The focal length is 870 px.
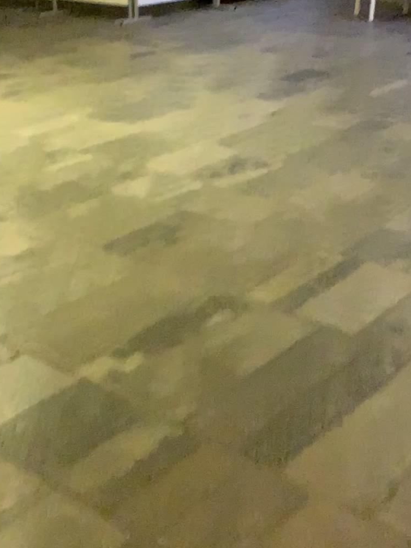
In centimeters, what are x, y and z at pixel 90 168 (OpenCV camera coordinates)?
(-46, -42, 345)

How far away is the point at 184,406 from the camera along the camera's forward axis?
194cm

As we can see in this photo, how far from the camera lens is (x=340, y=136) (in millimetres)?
3953

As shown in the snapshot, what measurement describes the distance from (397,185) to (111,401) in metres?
1.81

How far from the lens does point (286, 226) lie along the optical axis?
2933 mm

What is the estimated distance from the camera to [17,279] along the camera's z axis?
98.6 inches

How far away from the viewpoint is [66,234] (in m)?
2.82

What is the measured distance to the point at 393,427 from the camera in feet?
6.18

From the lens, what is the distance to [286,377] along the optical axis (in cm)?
206

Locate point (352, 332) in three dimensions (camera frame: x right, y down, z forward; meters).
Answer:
(0.38, 0.15, 2.27)

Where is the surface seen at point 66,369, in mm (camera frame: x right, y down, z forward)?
(-331, 226, 2071)

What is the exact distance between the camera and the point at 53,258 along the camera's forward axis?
2.64 m

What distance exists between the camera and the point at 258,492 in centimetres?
168
